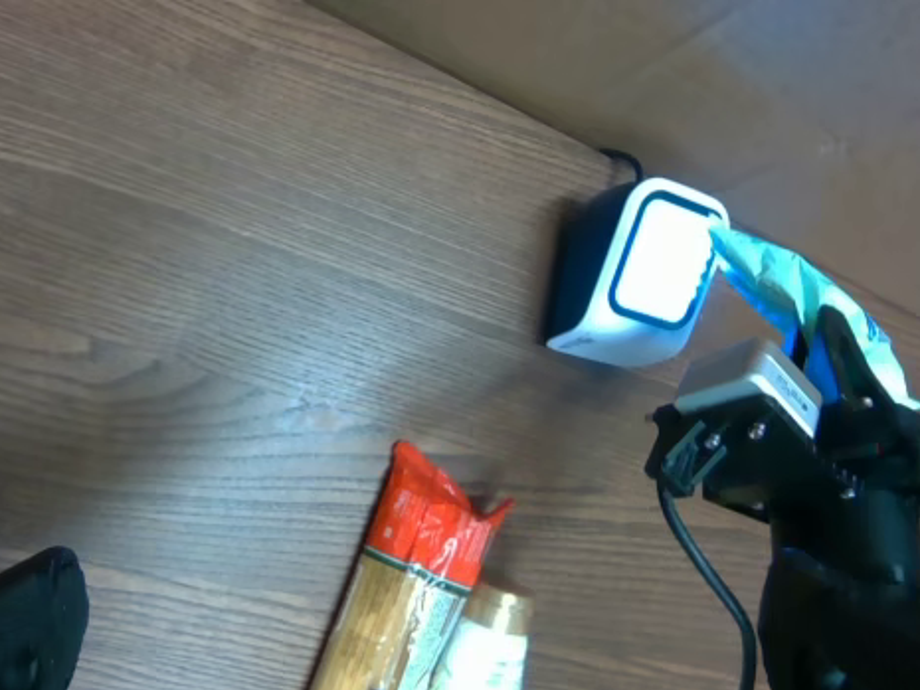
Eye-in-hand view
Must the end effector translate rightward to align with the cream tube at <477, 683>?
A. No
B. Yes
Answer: B
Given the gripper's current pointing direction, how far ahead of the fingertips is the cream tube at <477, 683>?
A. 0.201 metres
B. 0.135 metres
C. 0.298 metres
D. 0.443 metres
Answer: A
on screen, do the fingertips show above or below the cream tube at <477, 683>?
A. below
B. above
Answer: B
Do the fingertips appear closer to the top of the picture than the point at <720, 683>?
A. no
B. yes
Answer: B
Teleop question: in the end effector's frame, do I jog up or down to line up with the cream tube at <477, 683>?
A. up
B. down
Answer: B
